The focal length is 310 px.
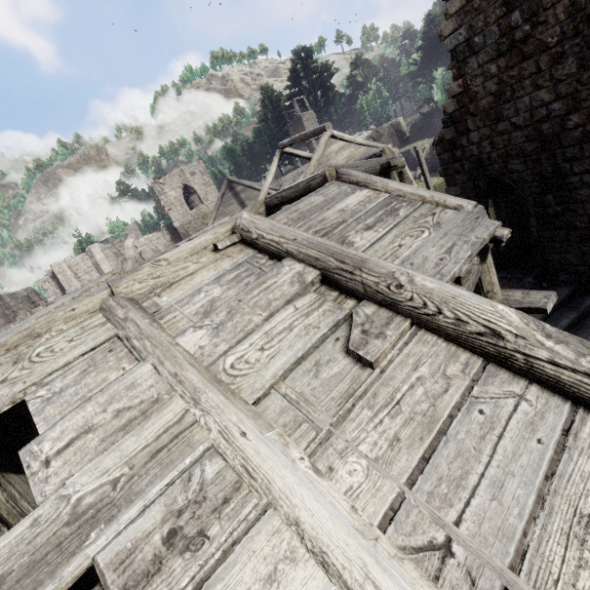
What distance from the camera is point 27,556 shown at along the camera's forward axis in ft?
6.73

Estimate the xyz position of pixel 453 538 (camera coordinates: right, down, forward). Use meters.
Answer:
(0.95, 1.46, 1.91)

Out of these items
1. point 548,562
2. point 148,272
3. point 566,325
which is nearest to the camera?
point 548,562

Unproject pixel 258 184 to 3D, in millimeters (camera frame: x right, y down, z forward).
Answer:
(-3408, -10426, 29228)

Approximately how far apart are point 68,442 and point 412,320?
324cm

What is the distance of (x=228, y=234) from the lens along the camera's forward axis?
4.68 m

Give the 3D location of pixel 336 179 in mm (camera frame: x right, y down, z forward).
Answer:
(803, -2212, 5963)

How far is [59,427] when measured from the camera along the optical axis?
266 centimetres

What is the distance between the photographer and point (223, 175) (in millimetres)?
76822

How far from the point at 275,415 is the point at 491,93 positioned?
458 inches

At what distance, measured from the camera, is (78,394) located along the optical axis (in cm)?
292

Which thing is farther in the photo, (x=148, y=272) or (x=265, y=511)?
(x=148, y=272)

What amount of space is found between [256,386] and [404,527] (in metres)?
1.44

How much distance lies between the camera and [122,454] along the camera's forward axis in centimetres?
245

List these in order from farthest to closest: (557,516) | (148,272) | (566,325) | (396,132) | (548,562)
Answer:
1. (396,132)
2. (566,325)
3. (148,272)
4. (557,516)
5. (548,562)

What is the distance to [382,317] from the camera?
10.5 feet

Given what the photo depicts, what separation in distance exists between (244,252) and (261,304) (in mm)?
1263

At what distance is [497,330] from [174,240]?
3678cm

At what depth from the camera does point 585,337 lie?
359 inches

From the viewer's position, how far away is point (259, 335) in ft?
10.4

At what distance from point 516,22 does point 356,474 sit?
11568 millimetres

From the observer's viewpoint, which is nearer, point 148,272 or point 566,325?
point 148,272

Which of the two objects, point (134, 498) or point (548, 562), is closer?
point (548, 562)
